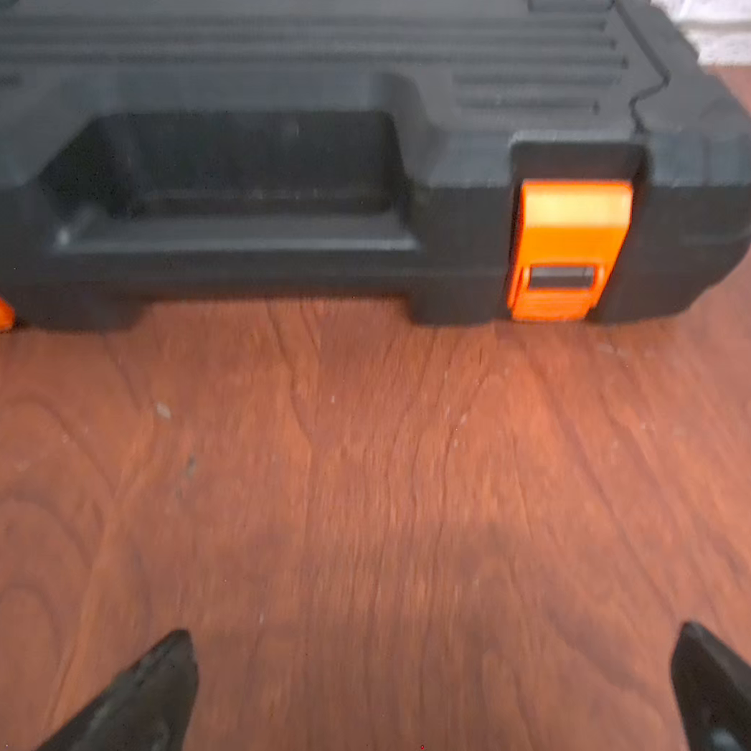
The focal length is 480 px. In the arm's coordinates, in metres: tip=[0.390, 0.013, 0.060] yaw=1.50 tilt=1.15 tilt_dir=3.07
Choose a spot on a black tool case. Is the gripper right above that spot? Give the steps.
Black tool case: pixel (268, 111)
Spot straight below the gripper: (442, 677)
Offset right in the image ≈ -0.062 m
Offset up in the image ≈ 0.152 m
Image right, in the arm's axes = (cos(yaw), sin(yaw)) = (cos(1.50), sin(1.50)) = (0.071, 0.997)
Image up, in the arm's axes = (-sin(yaw), cos(yaw)) = (-0.997, 0.071)
Move = offset right · image right + offset up · image up = -0.062 · (0.071, 0.997) + 0.152 · (-0.997, 0.071) = (-0.156, -0.051) m
New position = tip + move = (0.390, 0.013) + (-0.156, -0.051) = (0.234, -0.038) m
Length of the move = √((-0.156)² + (-0.051)²) = 0.164 m
Lined up (within 0.02 m)? 0.164 ≥ 0.02, so no
